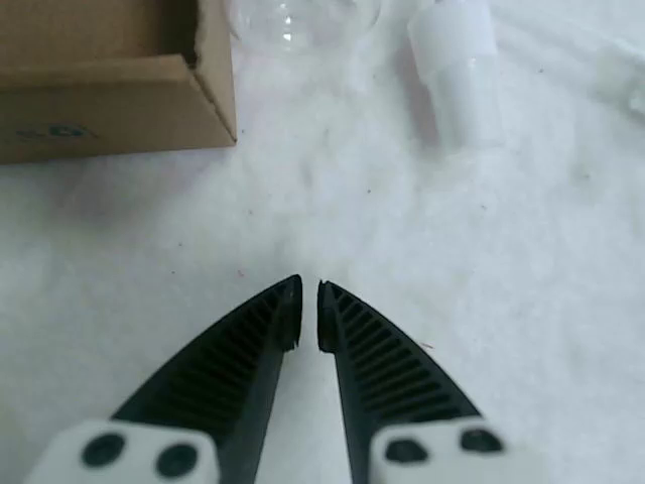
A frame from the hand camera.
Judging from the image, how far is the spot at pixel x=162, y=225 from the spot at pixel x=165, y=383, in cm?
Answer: About 6.5cm.
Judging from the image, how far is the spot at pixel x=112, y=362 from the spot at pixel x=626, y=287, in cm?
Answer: About 16.5cm.
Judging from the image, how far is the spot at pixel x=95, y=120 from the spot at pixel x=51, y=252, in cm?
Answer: About 5.4cm.
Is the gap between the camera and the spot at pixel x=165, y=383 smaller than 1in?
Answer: Nope.
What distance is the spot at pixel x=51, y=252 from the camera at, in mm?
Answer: About 143mm.
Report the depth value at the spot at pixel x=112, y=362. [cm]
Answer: About 14.1cm.
